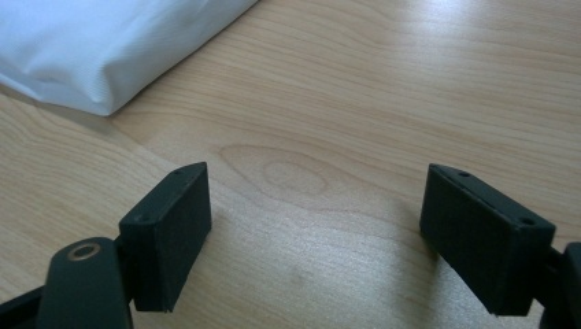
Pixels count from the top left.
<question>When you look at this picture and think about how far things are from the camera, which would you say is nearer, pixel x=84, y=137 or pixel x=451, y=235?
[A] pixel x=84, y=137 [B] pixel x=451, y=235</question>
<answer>B</answer>
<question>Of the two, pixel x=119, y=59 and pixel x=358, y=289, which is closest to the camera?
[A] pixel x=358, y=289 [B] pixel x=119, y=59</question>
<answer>A</answer>
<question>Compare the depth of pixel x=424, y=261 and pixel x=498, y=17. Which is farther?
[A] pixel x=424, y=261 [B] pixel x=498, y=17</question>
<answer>B</answer>
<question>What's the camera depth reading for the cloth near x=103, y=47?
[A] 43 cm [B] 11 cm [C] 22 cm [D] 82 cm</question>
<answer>B</answer>
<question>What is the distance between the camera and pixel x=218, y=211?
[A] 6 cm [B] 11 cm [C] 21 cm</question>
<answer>B</answer>
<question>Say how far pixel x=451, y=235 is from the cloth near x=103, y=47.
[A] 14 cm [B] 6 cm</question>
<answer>A</answer>
